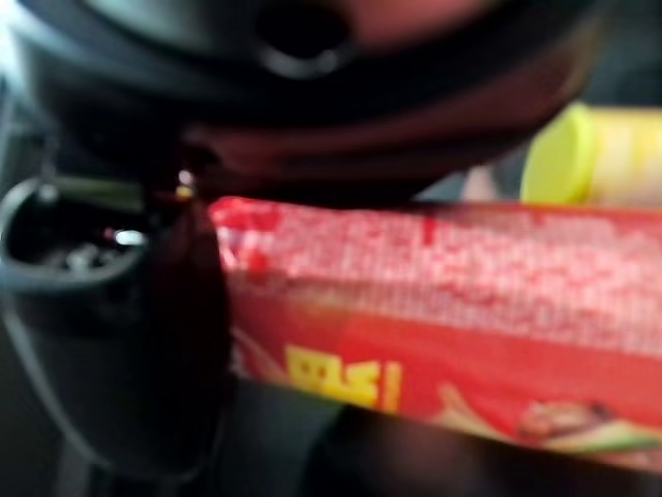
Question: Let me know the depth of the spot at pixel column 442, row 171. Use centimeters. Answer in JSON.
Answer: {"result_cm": 6.7}

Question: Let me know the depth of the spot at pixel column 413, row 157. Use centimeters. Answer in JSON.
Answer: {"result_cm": 6.2}

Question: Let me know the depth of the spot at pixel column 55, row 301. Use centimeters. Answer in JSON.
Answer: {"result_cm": 4.9}

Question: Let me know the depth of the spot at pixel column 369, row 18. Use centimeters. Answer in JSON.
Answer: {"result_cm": 4.3}

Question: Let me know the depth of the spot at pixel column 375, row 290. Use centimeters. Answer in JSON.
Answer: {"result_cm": 7.9}

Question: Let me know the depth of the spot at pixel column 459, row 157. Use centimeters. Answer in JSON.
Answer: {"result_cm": 6.3}

